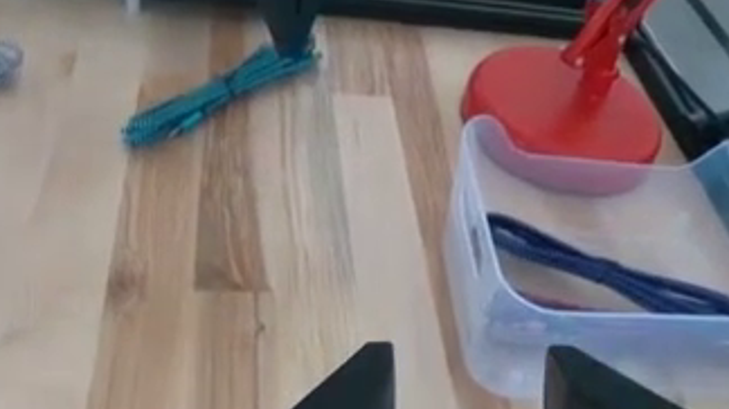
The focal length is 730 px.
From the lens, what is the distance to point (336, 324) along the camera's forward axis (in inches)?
14.91

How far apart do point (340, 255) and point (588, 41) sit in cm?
22.5

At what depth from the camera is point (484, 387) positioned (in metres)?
0.364

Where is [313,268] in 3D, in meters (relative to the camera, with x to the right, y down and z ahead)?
(-0.027, 0.036, 0.405)

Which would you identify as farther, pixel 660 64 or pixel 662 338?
pixel 660 64

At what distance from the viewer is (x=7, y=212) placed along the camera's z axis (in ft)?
1.303

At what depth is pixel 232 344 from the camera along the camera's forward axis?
0.360 meters

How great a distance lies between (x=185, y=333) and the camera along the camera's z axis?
360mm

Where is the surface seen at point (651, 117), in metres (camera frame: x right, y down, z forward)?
(0.209, -0.063, 0.524)

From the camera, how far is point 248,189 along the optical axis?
440mm

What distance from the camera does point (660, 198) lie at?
46.1cm

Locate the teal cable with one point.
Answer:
(221, 95)

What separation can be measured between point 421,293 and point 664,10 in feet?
8.936

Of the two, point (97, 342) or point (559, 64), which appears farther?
point (559, 64)

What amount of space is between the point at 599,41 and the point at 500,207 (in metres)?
0.140

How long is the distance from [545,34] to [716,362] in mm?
353

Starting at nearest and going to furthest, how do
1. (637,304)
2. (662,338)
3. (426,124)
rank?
(662,338), (637,304), (426,124)

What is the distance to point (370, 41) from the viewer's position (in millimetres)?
579
